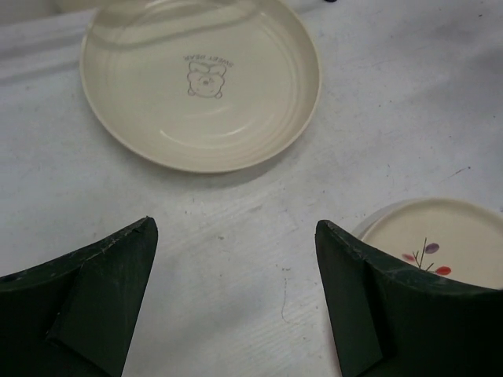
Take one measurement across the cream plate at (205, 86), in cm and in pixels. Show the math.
Actual size ≈ 19.3 cm
Opposite edges: (83, 86), (320, 86)
Size in the image = 320 - 83 = 237 px
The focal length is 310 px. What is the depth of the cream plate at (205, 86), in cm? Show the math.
Distance from the camera = focal length · actual size / size in the image = 310 · 19.3 / 237 = 25.2 cm
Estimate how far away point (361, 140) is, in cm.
28.7
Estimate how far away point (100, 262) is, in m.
0.10
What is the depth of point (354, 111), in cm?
29.5
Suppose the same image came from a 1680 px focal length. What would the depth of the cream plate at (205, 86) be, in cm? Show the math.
Distance from the camera = focal length · actual size / size in the image = 1680 · 19.3 / 237 = 136.8 cm
